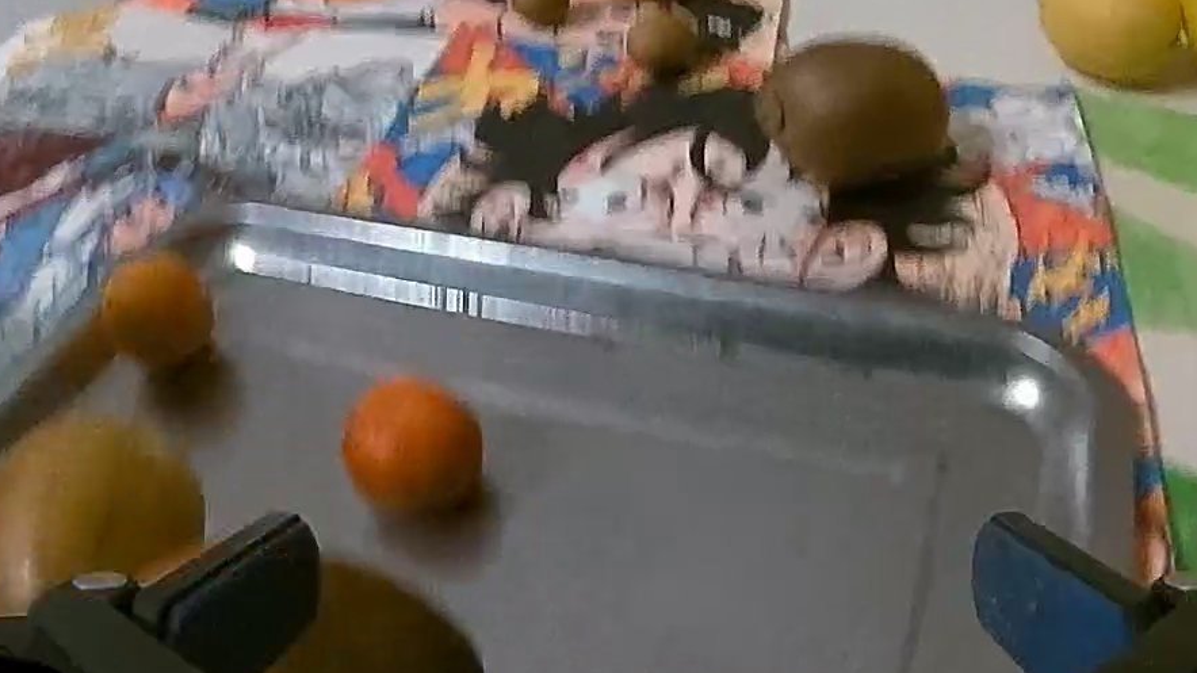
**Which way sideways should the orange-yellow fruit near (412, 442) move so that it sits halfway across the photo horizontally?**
right

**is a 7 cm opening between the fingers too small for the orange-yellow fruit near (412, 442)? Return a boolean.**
false

